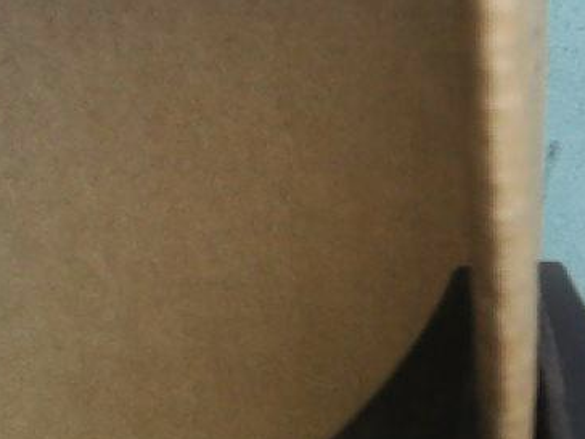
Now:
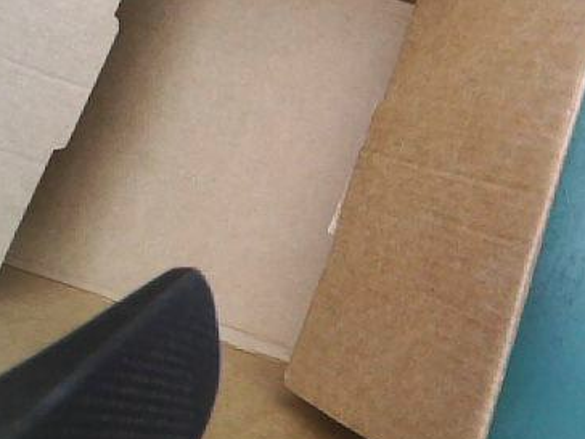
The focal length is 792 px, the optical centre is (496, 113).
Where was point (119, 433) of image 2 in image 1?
on the gripper
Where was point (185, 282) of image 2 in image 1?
on the gripper
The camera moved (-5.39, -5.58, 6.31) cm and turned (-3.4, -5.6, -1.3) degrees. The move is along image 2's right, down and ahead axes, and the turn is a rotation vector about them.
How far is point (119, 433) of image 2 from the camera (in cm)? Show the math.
Match in image 1: it moves with the camera, so can't triangulate
Estimated depth ~ 9.5 cm
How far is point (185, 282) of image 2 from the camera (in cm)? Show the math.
Match in image 1: it moves with the camera, so can't triangulate
Estimated depth ~ 11.3 cm
